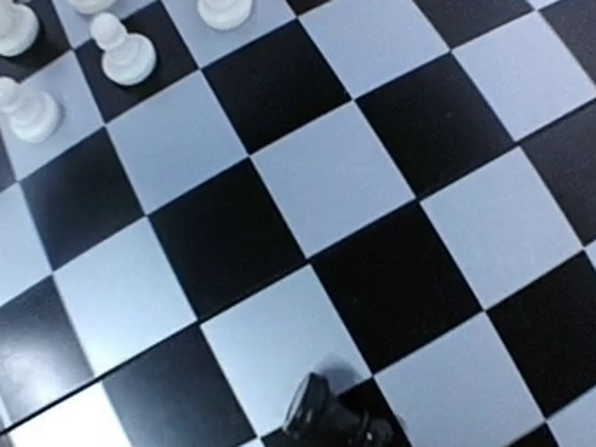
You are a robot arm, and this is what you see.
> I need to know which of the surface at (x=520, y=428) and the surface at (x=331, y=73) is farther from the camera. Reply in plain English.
The surface at (x=331, y=73).
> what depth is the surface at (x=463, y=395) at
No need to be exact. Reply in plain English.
Roughly 134 mm from the viewpoint.
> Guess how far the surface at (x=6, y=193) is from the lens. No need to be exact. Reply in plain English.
Approximately 162 mm.
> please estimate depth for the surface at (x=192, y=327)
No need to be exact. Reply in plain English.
145 mm.
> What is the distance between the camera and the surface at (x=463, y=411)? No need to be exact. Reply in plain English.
Depth: 133 mm.
